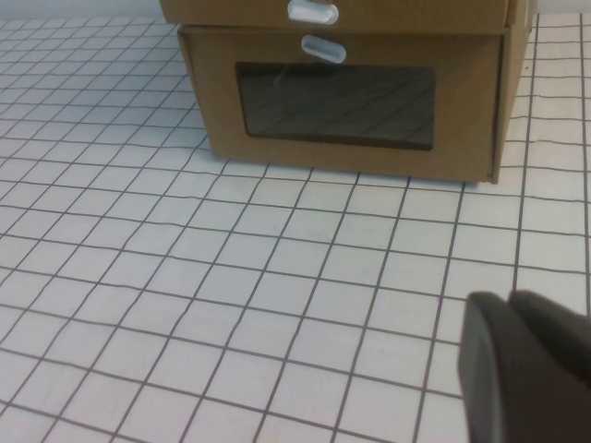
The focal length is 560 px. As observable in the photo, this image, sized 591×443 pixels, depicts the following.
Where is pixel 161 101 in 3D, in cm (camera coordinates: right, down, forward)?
(-16.2, -16.2, 71.7)

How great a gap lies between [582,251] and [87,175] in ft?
1.604

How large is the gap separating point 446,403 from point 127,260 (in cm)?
29.7

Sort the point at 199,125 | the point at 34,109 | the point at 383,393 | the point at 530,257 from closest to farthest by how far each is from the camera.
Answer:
the point at 383,393 → the point at 530,257 → the point at 199,125 → the point at 34,109

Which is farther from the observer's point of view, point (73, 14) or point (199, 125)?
point (73, 14)

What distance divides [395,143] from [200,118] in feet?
0.874

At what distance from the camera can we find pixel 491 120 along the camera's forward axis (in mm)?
462

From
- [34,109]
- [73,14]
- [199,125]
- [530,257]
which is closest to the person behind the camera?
[530,257]

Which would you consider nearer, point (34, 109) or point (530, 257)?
point (530, 257)

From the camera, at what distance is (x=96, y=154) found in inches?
25.52

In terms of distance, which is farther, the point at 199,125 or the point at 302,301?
the point at 199,125

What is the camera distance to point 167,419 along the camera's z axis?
0.377 meters

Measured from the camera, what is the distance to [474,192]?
0.495 meters

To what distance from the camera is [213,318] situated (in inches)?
17.17

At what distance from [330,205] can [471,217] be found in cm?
12.4

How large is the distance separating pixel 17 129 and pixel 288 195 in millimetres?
412

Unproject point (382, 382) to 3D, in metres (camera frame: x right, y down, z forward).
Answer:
(0.063, 0.103, 0.372)

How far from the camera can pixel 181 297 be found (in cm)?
45.8

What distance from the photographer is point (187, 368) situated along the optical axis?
406mm

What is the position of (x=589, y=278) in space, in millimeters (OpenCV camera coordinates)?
(217, 36, 406)

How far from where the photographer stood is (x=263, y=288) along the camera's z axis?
451mm

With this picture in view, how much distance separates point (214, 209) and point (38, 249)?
0.171 meters

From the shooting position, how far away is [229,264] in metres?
0.478
